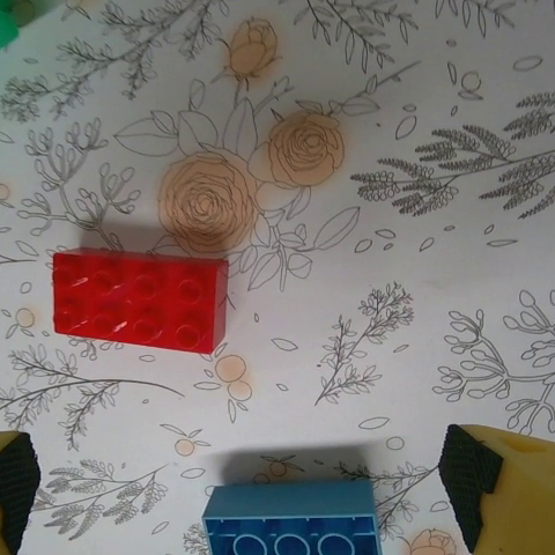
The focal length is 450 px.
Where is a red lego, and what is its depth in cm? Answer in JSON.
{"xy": [141, 300], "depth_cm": 16.3}
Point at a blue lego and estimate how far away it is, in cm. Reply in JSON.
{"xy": [290, 518], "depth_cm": 17.2}
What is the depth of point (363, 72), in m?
0.151
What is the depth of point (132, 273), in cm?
16.2
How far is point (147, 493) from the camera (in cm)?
20.0
